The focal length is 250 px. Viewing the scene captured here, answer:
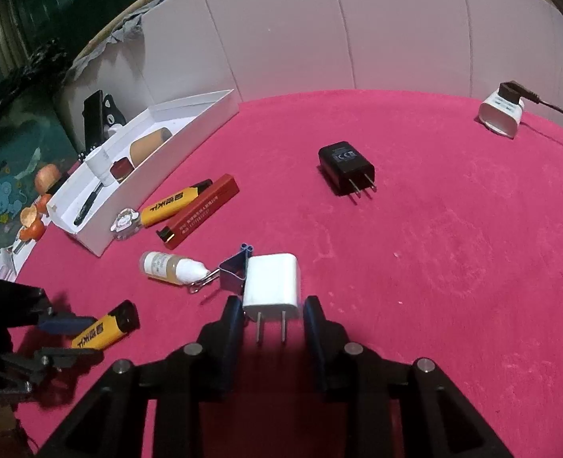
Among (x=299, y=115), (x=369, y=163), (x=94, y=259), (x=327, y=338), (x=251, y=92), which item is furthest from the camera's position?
(x=251, y=92)

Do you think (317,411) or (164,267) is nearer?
(317,411)

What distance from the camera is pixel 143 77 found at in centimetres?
37.3

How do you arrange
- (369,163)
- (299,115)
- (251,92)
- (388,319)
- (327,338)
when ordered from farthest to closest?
(251,92) → (299,115) → (369,163) → (388,319) → (327,338)

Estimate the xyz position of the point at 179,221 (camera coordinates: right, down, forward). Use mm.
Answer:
(-80, -6, 181)

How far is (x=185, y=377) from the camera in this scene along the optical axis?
0.06 metres

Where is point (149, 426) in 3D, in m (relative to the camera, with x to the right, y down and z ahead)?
(-0.078, 0.116, 0.093)

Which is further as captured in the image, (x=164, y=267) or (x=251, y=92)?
(x=251, y=92)

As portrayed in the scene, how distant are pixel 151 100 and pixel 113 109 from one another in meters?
0.10

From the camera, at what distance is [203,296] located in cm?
15.0

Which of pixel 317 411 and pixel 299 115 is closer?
pixel 317 411

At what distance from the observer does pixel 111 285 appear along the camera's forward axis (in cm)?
17.8

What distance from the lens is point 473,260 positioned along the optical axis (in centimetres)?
11.7

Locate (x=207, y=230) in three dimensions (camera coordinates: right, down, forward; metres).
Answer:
(-0.059, 0.001, 0.190)

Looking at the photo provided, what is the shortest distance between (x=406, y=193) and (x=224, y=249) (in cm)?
14.1

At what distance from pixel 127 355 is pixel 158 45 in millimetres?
483

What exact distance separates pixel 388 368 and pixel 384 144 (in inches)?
7.88

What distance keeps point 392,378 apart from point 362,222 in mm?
108

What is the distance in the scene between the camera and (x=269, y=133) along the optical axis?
10.87 inches

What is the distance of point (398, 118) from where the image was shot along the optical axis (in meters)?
0.24

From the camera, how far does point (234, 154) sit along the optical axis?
0.26 meters

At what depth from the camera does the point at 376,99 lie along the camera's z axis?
0.936 ft

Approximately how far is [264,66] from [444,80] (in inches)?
11.19
